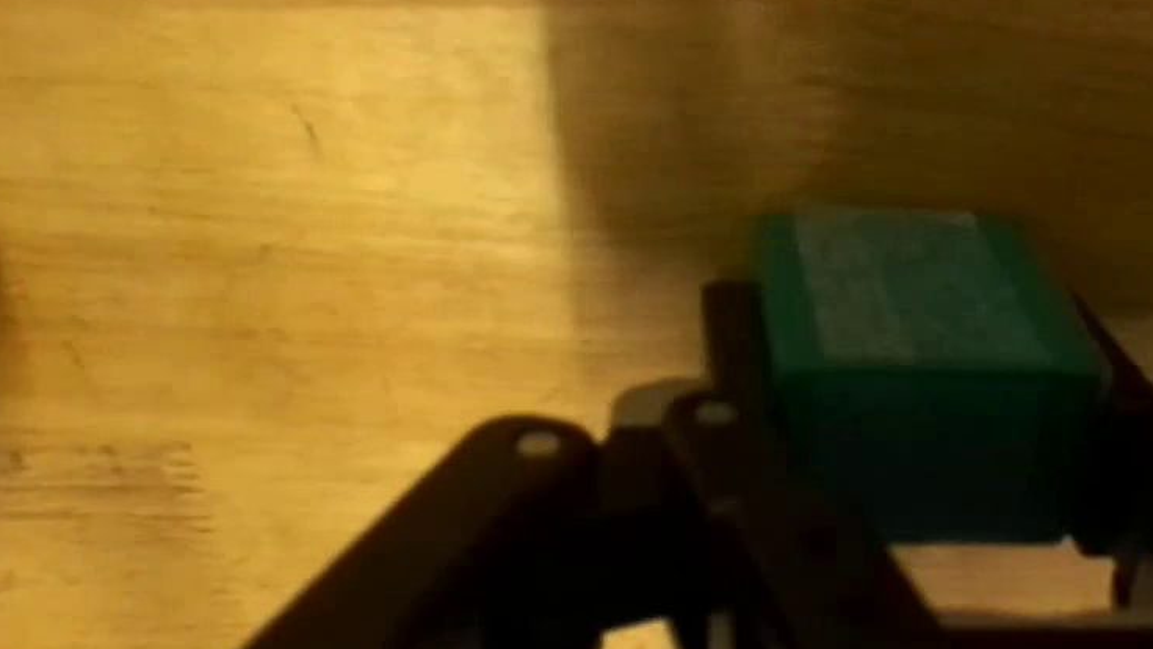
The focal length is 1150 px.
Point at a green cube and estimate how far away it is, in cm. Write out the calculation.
Position in the image: (940, 375)
Opposite edges: (771, 375), (1106, 375)
Size in the image = 1106 − 771 = 335 px
Physical size ≈ 4.0 cm
Distance = focal length × physical size / size in the image = 1150 × 4.0 / 335 = 13.7 cm
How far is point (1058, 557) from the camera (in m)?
0.208
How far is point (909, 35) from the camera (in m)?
0.165
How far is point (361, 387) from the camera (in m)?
0.203
